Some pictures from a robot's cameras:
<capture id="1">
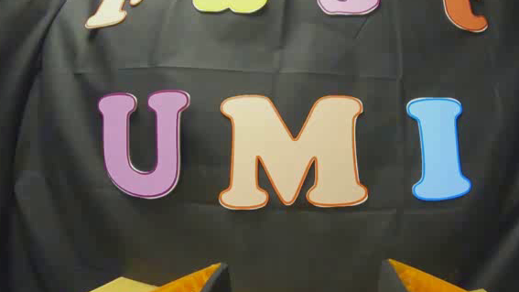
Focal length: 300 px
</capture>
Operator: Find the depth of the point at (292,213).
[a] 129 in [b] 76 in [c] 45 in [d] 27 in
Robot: [d]
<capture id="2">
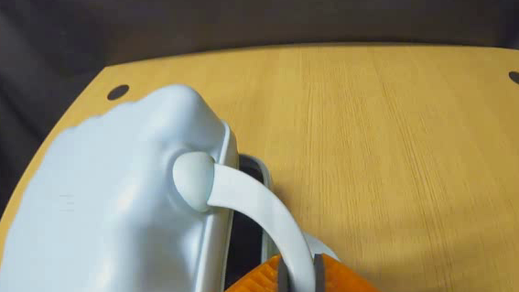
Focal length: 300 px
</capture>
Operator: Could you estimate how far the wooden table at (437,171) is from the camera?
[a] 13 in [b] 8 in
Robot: [a]
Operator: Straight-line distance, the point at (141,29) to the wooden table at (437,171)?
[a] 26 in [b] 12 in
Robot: [a]
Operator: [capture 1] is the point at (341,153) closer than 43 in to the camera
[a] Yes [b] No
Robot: [a]
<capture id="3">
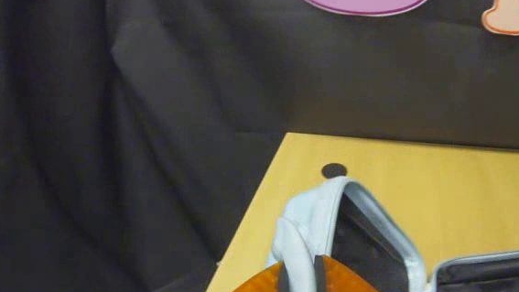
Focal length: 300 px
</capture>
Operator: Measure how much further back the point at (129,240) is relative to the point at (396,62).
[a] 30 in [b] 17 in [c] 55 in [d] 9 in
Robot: [d]
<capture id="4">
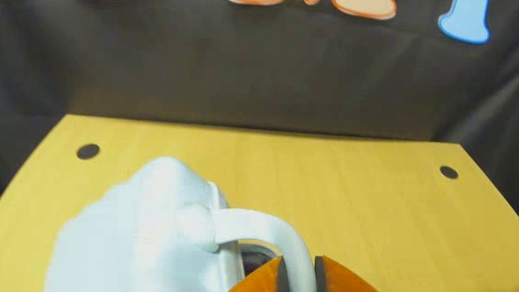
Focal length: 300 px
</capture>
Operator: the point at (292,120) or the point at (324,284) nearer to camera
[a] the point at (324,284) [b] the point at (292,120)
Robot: [a]
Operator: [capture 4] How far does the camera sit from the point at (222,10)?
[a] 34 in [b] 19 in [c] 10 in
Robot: [b]
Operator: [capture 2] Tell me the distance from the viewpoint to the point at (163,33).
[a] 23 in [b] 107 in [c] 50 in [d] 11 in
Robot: [a]
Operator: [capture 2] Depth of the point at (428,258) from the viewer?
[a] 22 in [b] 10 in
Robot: [b]
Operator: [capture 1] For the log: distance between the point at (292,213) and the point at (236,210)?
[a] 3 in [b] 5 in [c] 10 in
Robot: [b]
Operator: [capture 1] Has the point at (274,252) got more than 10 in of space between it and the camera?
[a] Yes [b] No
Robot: [a]
